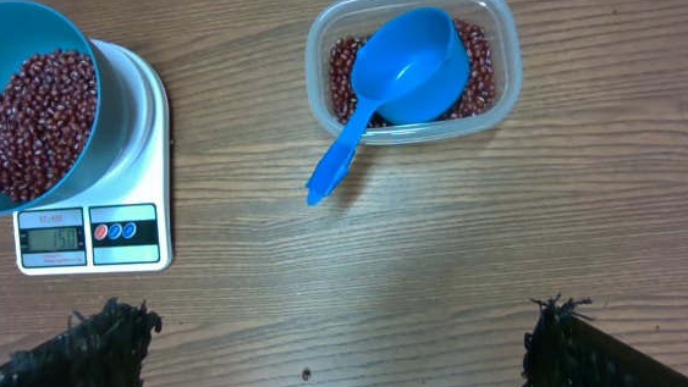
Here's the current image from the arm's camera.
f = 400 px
The camera is separated from the spot at <458, 244> by 35.1 cm.
The estimated depth of the spot at <402, 217> from the camera is 35.8 cm.
A string stretched from the spot at <402, 217> to the spot at <61, 297> would measure 34.1 cm.
The range from the camera to the spot at <436, 166> is 35.9 cm.
The spot at <61, 297> appears at a camera distance of 38.8 cm.
Measured in 3D, the distance from the spot at <544, 64> to the spot at <458, 244> is 18.2 cm.
The z-distance from the camera to the spot at <544, 64> is 35.5 cm.
The straight-line distance between the spot at <73, 278> and the spot at <436, 166> is 36.7 cm.
